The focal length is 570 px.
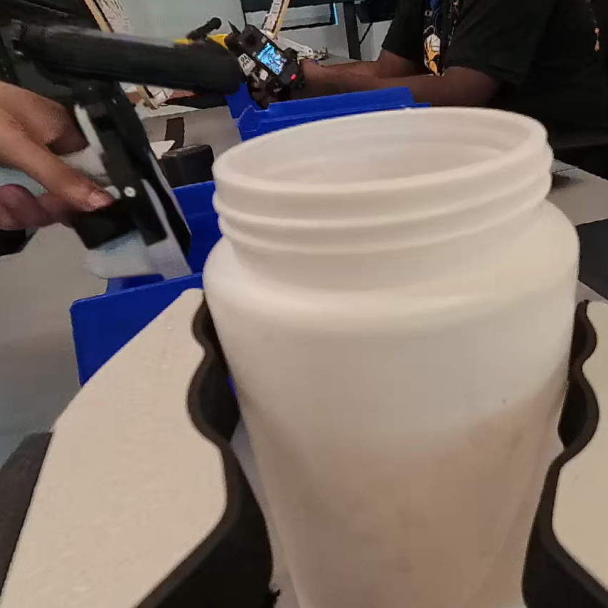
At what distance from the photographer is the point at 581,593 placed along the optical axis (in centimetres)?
6.0

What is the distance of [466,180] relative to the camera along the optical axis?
78 millimetres

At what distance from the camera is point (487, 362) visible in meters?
0.088

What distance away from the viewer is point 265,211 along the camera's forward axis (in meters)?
0.087

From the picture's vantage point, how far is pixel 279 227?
85 mm

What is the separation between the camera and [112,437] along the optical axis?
90 millimetres

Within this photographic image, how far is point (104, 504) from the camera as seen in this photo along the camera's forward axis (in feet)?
0.259

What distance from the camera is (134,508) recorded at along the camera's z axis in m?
0.077

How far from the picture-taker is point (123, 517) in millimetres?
76
